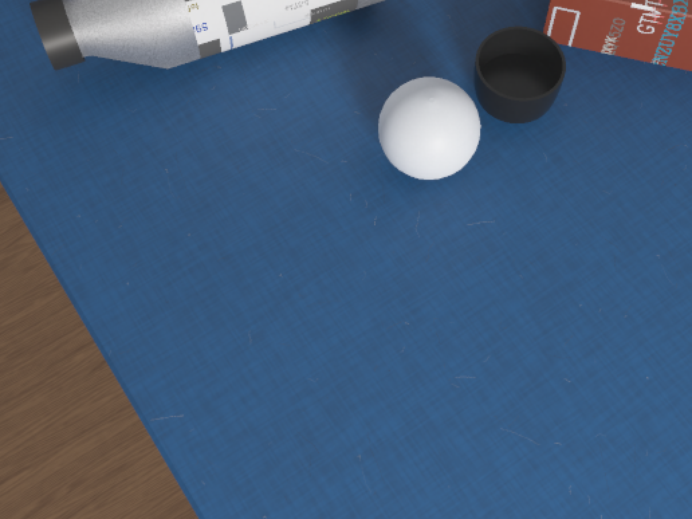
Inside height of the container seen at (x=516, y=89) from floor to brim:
0.7 inches
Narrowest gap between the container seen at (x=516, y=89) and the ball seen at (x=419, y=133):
0.5 inches
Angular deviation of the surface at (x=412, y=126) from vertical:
54 degrees
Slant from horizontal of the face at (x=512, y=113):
85 degrees
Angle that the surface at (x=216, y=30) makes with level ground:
79 degrees
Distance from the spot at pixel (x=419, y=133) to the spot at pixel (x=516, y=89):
2.9 inches
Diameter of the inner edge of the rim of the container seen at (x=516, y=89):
1.4 inches
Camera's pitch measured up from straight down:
25 degrees
